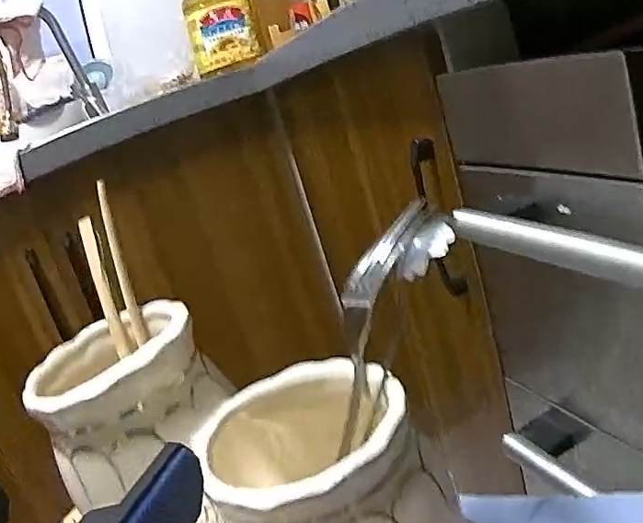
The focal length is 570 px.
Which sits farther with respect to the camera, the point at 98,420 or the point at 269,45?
the point at 269,45

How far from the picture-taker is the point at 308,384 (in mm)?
228

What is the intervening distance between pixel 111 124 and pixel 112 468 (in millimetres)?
681

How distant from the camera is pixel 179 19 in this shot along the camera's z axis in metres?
1.28

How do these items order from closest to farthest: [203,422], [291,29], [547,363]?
[203,422]
[547,363]
[291,29]

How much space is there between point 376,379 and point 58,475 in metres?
0.86

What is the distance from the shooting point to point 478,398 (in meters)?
0.59

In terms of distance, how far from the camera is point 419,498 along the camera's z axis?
176 mm

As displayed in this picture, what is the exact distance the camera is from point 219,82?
820 mm

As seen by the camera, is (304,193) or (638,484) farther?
(304,193)

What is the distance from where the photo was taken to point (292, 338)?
38.03 inches

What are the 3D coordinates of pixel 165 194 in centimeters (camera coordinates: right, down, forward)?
(-24.4, -10.3, 85.1)

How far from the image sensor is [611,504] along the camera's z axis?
235mm

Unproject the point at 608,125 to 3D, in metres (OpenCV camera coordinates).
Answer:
(0.160, -0.080, 0.287)

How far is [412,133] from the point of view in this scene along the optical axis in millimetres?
514

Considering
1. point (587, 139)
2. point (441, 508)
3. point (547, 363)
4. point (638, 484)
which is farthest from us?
point (547, 363)

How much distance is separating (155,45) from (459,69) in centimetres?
106.5

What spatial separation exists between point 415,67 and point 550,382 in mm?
296

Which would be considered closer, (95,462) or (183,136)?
(95,462)

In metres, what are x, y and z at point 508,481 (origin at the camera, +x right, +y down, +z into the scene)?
(0.211, 0.256, 0.596)

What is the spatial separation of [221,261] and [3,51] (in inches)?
26.13

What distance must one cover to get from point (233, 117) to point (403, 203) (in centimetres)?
39.4

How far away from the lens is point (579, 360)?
15.67 inches
